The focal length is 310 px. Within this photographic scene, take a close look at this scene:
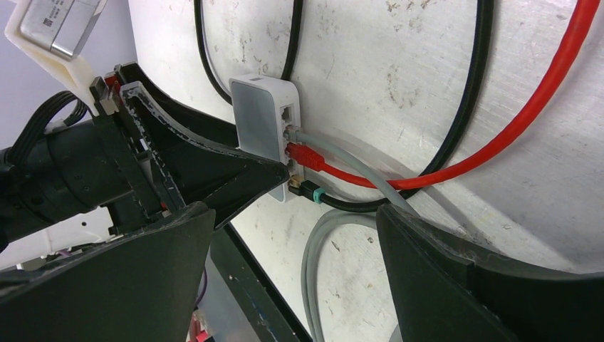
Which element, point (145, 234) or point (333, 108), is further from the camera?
point (333, 108)

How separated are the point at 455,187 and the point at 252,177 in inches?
5.01

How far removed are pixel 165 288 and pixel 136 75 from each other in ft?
0.686

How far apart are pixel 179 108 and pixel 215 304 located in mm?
576

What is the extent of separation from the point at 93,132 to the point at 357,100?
0.557 ft

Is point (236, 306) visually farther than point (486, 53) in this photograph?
Yes

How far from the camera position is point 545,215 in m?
0.134

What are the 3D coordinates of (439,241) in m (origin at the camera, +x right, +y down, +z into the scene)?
(0.043, 0.022, 0.094)

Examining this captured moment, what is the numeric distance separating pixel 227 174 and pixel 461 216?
0.144 metres

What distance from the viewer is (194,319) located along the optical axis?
3.012 ft

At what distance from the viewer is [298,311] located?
361mm

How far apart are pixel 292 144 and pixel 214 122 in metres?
0.088

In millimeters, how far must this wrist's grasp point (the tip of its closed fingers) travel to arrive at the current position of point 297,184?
114

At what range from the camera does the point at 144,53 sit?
0.584 meters

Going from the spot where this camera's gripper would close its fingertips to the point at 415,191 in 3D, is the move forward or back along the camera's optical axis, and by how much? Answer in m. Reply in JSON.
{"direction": "forward", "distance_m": 0.032}

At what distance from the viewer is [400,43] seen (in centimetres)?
16.6

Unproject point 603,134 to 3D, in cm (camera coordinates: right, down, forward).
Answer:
(11.2, -1.3, 11.2)

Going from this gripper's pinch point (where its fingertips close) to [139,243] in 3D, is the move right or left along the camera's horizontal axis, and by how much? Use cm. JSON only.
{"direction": "left", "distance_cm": 4.3}

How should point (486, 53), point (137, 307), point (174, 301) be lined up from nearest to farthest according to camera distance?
point (137, 307) < point (174, 301) < point (486, 53)

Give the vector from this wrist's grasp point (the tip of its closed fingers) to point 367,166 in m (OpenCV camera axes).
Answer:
(0.047, -0.021, 0.054)

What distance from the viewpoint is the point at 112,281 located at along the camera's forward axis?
0.231 ft

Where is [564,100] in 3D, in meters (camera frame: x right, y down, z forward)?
(0.102, -0.027, 0.118)

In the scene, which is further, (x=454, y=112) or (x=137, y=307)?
(x=454, y=112)

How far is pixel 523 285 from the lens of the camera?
5.4 cm

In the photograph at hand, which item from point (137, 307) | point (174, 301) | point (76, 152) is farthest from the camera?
point (76, 152)

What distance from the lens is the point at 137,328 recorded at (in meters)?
0.081

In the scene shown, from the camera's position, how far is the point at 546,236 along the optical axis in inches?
5.35
